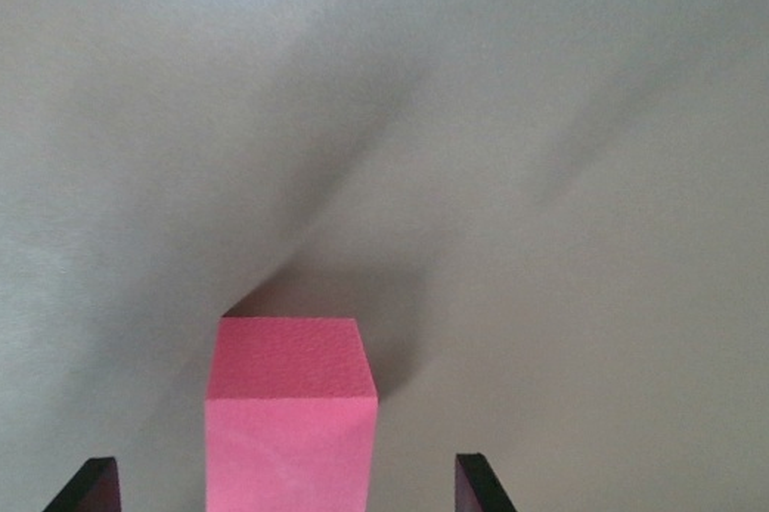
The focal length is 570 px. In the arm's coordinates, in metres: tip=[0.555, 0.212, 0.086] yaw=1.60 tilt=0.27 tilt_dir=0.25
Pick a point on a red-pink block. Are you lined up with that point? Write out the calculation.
Red-pink block: at (291, 405)
Going straight down, the gripper lands at: (288, 401)
Gap right in the picture ≈ 0.001 m
Gap up in the picture ≈ 0.001 m
Picture right, in the arm's axes = (cos(yaw), sin(yaw)) = (cos(1.60), sin(1.60)) = (-0.029, 1.000)
Picture up, in the arm's axes = (-sin(yaw), cos(yaw)) = (-1.000, -0.029)
Move = gap right × picture right + gap up × picture up = 0.001 × (-0.029, 1.000) + 0.001 × (-1.000, -0.029) = (-0.001, 0.001) m
Target = tip + move = (0.555, 0.212) + (-0.001, 0.001) = (0.554, 0.213) m
Distance to move = √((-0.001)² + 0.001²) = 0.001 m
Lined up (within 0.02 m)? 0.001 < 0.02, so yes
